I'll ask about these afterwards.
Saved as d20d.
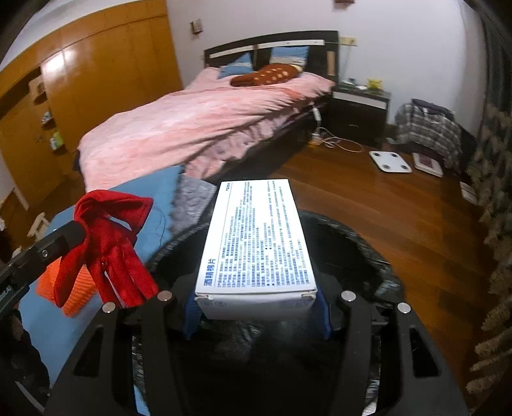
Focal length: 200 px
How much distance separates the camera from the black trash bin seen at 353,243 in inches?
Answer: 9.5 in
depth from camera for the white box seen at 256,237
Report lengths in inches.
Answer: 4.1 in
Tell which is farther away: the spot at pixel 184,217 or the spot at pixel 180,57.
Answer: The spot at pixel 180,57
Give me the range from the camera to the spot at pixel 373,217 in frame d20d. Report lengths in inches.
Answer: 36.0 in
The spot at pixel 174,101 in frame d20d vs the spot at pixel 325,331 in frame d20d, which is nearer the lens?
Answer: The spot at pixel 325,331 in frame d20d
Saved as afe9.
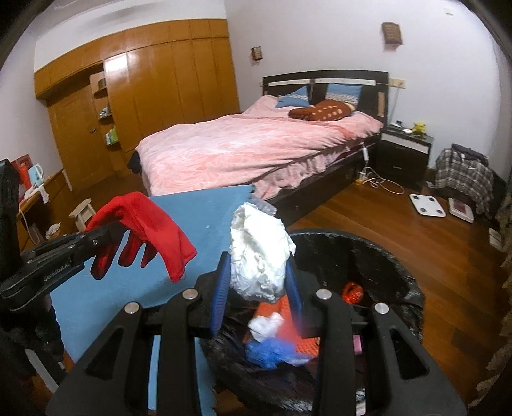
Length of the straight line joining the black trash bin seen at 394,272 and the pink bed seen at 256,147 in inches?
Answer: 33.1 in
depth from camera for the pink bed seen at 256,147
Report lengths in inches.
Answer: 37.6 in
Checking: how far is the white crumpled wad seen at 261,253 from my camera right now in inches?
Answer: 4.1 in
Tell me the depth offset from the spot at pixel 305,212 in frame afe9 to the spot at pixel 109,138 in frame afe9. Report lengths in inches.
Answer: 43.7 in
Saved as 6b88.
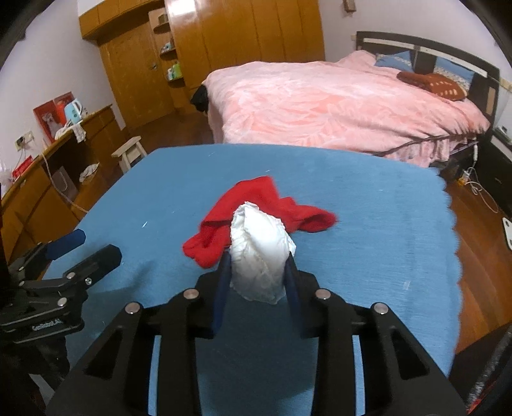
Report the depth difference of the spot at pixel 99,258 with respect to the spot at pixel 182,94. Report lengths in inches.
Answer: -93.0 in
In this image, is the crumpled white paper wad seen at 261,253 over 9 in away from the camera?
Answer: No
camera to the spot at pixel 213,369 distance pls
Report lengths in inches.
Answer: 4.3 in
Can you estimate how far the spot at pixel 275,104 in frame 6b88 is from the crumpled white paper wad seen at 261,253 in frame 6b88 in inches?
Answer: 17.7 in
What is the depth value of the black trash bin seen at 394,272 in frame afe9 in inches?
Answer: 10.6 in
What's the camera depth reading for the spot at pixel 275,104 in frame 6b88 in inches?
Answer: 17.5 in
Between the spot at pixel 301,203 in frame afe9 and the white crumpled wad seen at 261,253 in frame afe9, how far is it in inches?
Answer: 43.6 in
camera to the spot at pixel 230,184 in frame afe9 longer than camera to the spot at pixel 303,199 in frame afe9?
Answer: No
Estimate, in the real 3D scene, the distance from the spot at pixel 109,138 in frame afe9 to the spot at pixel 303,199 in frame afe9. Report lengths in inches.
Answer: 123.1 in
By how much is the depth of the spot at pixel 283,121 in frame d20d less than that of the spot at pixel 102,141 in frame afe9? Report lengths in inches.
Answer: 52.3 in
